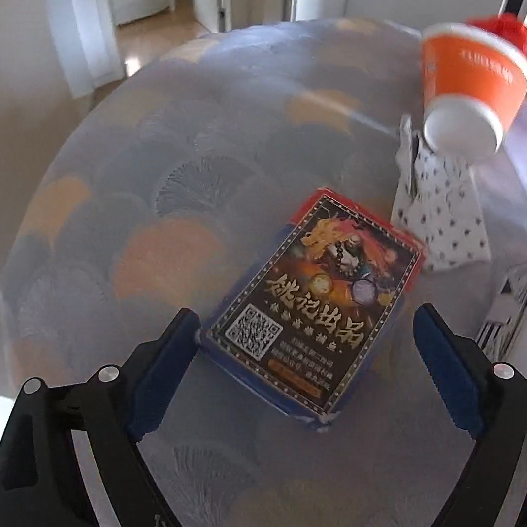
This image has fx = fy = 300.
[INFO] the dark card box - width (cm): 5.4
